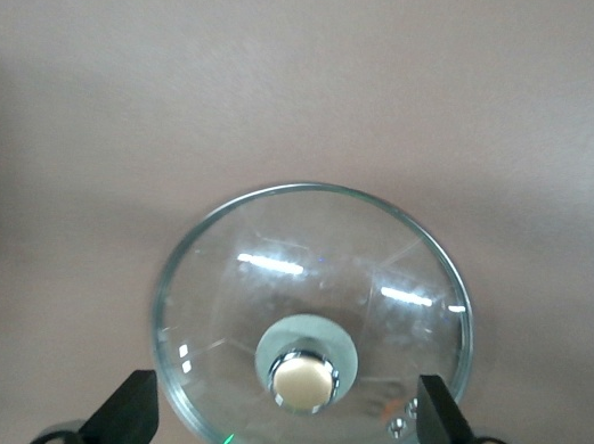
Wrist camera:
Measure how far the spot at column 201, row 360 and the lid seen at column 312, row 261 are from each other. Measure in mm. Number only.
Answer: 119
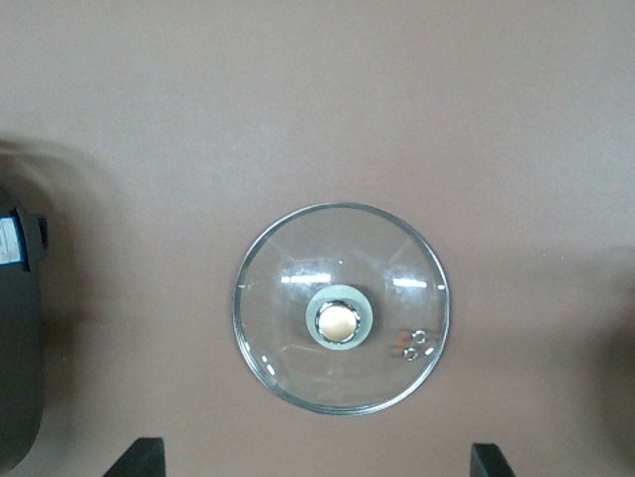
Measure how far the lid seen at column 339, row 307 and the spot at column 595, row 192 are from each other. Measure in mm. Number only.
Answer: 299
